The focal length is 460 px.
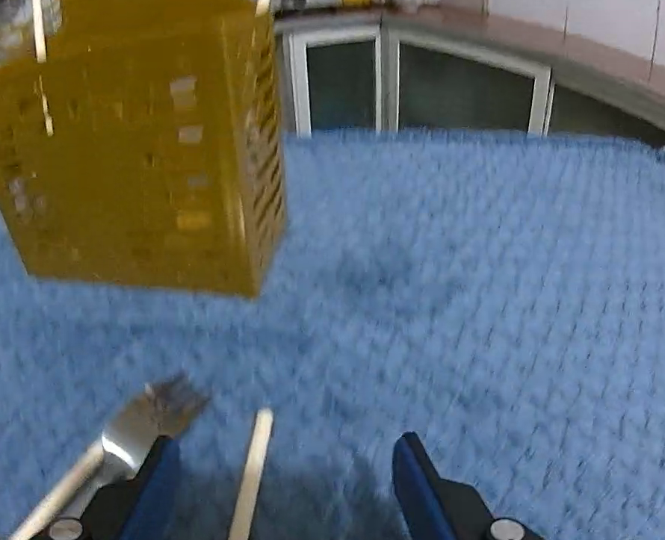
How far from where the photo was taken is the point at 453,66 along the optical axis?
1.086 m

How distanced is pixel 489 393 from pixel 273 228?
136mm

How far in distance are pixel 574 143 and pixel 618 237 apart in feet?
0.517

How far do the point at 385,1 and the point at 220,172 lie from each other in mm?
1578

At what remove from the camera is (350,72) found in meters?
1.243

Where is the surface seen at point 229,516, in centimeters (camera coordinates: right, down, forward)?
(-3.3, 8.1, 13.3)

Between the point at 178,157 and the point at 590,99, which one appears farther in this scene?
the point at 590,99

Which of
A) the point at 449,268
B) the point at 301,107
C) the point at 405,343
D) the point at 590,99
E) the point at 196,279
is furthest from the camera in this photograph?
the point at 301,107

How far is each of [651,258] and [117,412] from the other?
31.7 centimetres

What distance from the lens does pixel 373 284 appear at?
0.227 m

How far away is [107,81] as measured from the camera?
6.26 inches

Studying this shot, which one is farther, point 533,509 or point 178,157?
point 178,157

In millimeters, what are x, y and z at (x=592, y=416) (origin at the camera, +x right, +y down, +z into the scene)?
(110, 57, 163)

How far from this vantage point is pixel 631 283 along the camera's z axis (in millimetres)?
232

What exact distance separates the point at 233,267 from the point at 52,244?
106 mm

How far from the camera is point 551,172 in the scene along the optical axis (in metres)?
0.340

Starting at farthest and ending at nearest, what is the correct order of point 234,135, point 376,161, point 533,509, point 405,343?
point 376,161, point 405,343, point 234,135, point 533,509

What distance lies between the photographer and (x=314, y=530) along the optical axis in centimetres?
13.0

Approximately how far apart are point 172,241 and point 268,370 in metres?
0.077

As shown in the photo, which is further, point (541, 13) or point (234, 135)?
point (541, 13)

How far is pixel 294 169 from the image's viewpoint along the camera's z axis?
0.333 m

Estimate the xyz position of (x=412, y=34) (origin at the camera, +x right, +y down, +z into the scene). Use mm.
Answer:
(229, -642, 1126)

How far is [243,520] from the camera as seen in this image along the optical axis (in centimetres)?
12.8
